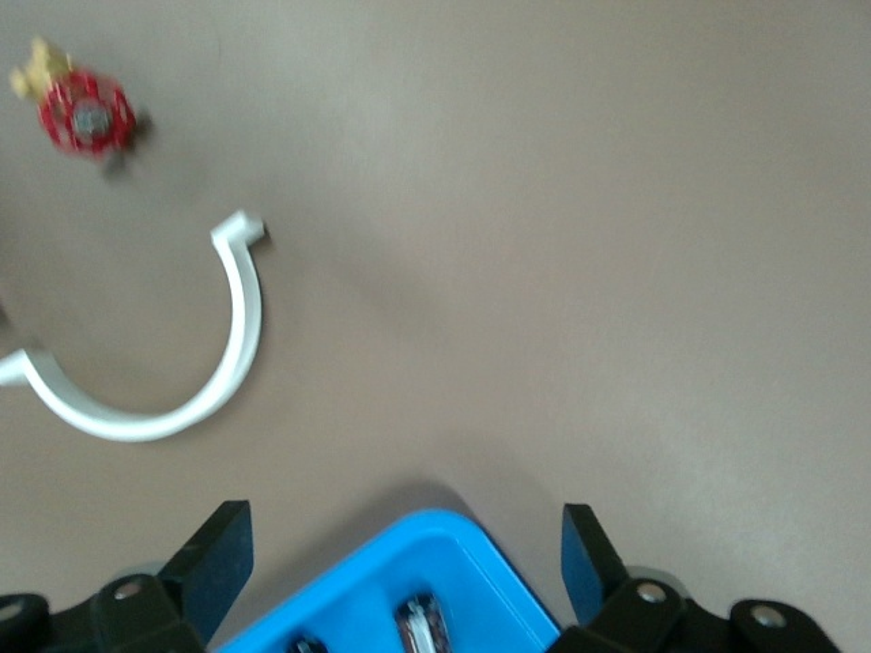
For the fingers to line up with the white curved clip at (29, 366), the hand should shift 253mm left.
The fingertips would draw even with the white curved clip at (29, 366) after a forward move of 173mm.
Going by the hand-eye camera, the hand must shift toward the white curved clip at (29, 366) up.
